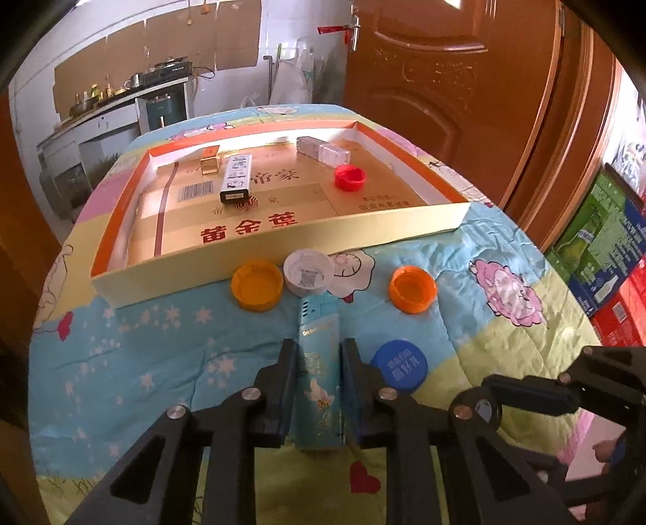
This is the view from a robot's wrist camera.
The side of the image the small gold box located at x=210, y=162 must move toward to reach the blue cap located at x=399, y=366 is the right.
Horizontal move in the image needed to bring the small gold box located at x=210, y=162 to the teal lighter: right.
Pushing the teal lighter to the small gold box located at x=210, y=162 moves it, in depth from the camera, farther
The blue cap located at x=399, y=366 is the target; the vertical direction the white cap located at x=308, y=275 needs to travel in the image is down.
